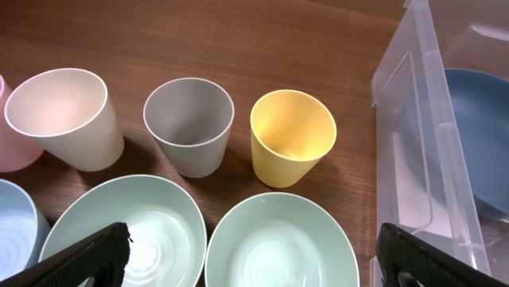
If you ran np.fliplr on the photo, which side would the blue bowl at pixel (24, 223) appear on, left or right? Answer: right
If I poke the blue bowl at pixel (24, 223) on its left side, will it slide toward the centre of the photo? Answer: yes
Which half of the photo should I crop off to remove the part of the container at pixel (451, 35), left or right? Answer: right
